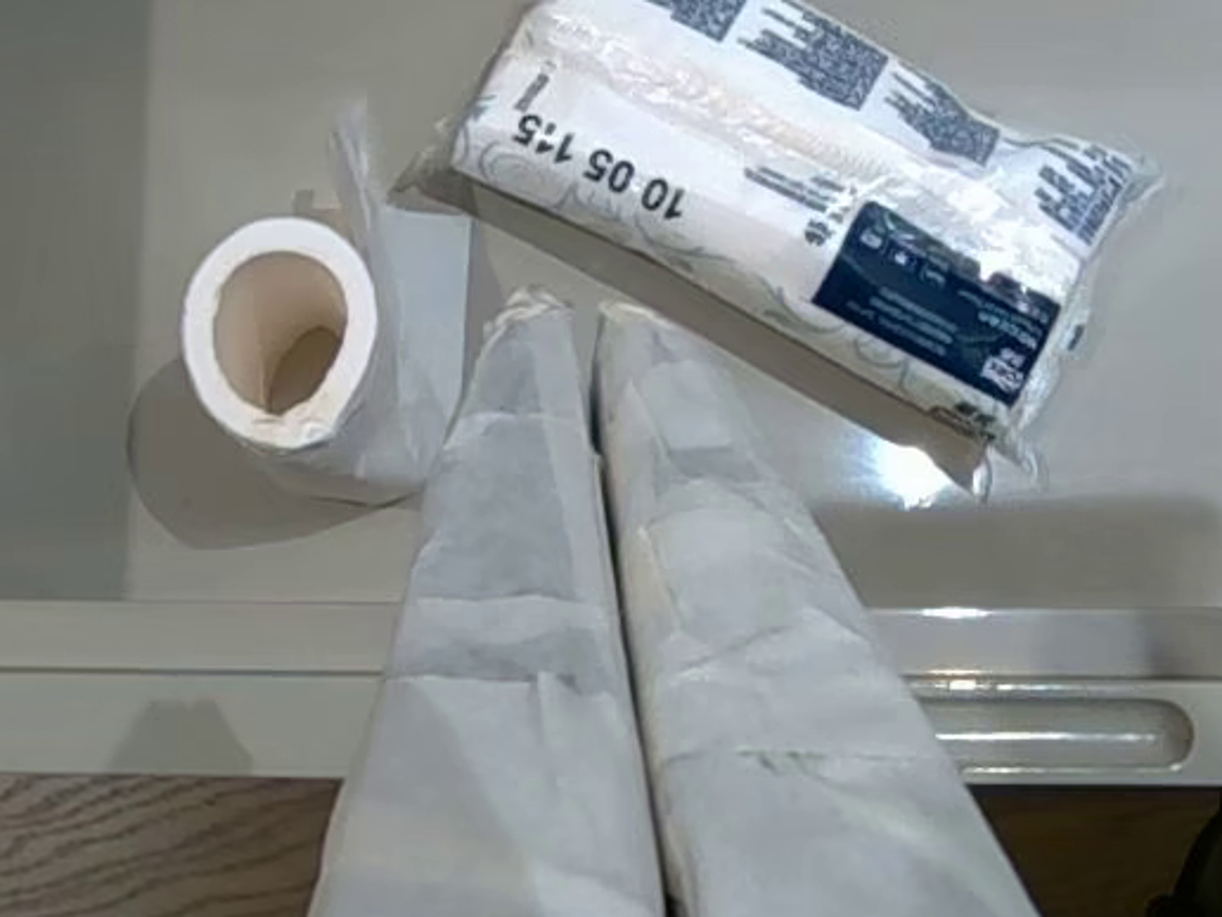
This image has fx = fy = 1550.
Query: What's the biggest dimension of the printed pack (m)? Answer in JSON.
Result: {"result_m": 0.195}
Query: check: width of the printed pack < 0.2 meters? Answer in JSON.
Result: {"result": true}
